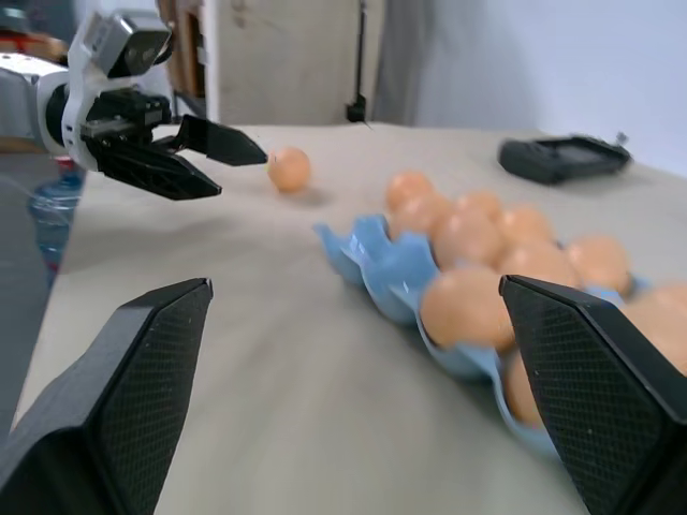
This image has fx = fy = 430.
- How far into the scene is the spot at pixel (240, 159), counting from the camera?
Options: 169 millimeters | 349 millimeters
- 349 millimeters
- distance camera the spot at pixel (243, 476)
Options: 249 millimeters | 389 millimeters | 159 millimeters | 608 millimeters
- 159 millimeters
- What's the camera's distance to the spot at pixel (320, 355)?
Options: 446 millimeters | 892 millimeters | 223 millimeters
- 223 millimeters
